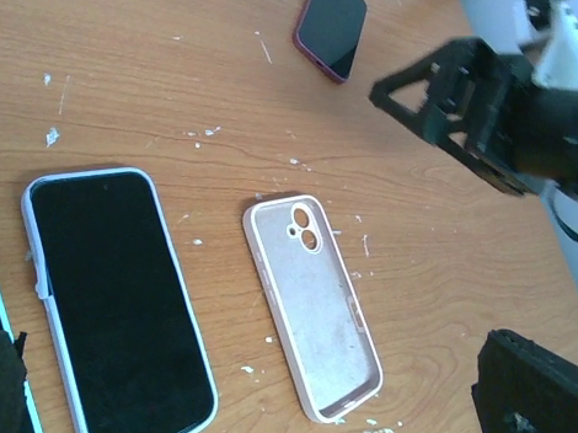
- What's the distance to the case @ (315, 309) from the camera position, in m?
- 0.347 metres
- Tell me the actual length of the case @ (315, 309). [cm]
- 15.5 centimetres
